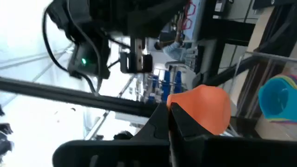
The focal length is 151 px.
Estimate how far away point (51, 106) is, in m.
2.731
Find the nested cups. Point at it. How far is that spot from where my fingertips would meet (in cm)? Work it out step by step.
Where the fingertips would meet: pixel (164, 109), depth ~ 10.9 cm
Nested cups: pixel (278, 99), depth ~ 26.0 cm
Ahead = object depth - fingertip depth = 26.0 - 10.9 = 15.1 cm
Right of the fingertips ~ 21.4 cm
Down from the fingertips ~ 0.8 cm
Straight-line distance = sqrt(ahead**2 + right**2 + down**2) = sqrt(15.1**2 + 21.4**2 + 0.8**2) = 26.2 cm
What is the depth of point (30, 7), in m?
2.106
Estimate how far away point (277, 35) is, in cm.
31.5
